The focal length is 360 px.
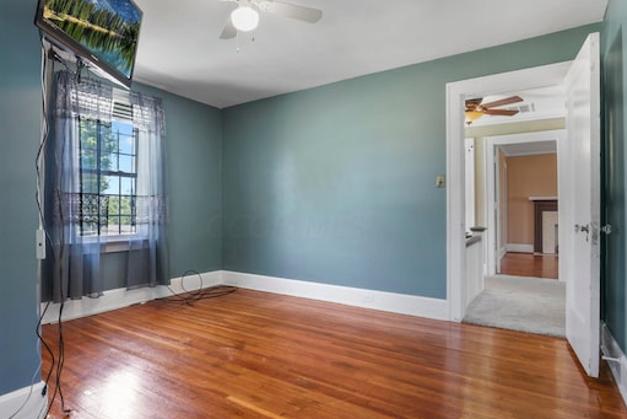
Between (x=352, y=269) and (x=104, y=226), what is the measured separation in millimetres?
2666

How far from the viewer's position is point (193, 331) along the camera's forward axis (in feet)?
9.78

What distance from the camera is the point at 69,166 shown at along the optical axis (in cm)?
311

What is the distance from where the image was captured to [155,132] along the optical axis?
3.98 m

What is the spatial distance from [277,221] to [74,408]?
311 cm

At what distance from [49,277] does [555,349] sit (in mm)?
4182

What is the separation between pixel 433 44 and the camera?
3344 mm

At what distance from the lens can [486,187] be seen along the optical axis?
618 cm

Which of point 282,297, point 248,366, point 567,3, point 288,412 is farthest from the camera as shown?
point 282,297

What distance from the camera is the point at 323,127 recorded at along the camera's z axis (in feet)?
14.1

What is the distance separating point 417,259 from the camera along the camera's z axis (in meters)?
3.67

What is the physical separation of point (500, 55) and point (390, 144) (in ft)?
3.86

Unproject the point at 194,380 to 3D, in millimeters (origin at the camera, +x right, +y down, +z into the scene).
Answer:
(-728, 1040, 2085)

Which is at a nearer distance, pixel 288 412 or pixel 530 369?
pixel 288 412

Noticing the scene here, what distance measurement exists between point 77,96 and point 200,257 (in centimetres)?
234

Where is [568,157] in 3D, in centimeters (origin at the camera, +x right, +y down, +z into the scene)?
(199, -39, 301)

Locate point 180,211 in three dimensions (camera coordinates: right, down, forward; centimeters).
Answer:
(-168, 4, 441)

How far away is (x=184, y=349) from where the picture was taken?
2.57 meters

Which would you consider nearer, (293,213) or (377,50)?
(377,50)

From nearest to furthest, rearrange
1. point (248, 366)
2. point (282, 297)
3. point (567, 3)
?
point (248, 366), point (567, 3), point (282, 297)

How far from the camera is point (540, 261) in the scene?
25.5 ft

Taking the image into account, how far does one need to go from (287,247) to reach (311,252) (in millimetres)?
350
